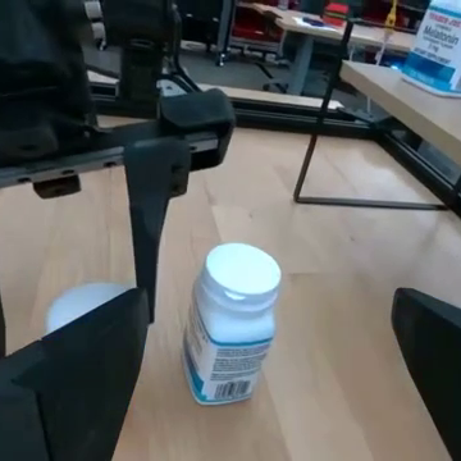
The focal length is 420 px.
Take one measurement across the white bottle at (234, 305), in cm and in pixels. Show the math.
Actual span ≈ 9.0 cm
Endpoints: (214, 404), (247, 245)
Apparent span = √((247 − 214)² + (404 − 245)²) = 162 px
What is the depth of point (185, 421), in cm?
22.0
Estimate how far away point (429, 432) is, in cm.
24.2
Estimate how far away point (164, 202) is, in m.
0.190
